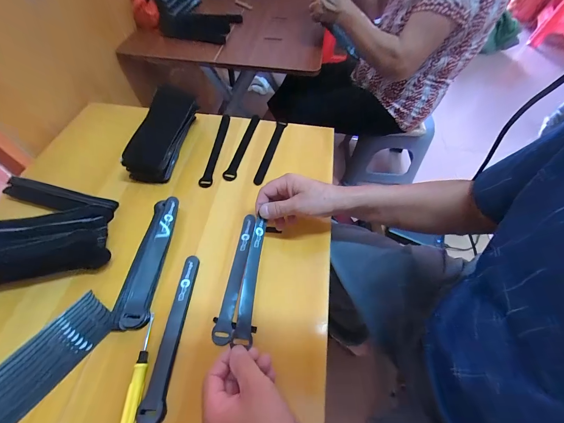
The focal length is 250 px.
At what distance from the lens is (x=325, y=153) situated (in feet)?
2.052

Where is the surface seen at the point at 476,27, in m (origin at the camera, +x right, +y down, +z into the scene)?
(0.459, -0.434, 0.589)

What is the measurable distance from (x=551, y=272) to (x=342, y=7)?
71.5cm

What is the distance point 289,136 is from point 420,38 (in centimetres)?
35.6

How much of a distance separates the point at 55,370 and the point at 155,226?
0.206 metres

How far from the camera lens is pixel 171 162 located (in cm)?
47.8

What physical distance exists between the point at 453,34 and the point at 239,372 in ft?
2.653

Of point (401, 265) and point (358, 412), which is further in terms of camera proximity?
point (358, 412)

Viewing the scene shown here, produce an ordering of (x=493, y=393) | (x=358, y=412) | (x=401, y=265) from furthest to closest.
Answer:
(x=358, y=412) → (x=401, y=265) → (x=493, y=393)

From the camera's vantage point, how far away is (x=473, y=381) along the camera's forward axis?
266mm

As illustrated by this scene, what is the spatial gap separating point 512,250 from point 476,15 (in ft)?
1.954

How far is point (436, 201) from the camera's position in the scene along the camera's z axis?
36.9 centimetres

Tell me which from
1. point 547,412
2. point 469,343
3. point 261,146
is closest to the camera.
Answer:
point 547,412

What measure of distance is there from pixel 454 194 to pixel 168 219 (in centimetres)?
43.8

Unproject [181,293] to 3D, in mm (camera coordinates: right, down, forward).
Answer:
(-144, 117, 356)

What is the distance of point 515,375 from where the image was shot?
0.227m

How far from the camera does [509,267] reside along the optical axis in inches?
10.22

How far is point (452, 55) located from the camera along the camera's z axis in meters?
0.636

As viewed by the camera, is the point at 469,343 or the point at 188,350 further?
the point at 188,350

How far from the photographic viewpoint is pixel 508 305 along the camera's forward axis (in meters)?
0.254

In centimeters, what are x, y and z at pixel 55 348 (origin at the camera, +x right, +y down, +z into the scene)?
(-28.1, 17.0, 31.0)

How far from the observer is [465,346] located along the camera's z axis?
0.293m

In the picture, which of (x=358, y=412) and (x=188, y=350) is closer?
(x=188, y=350)
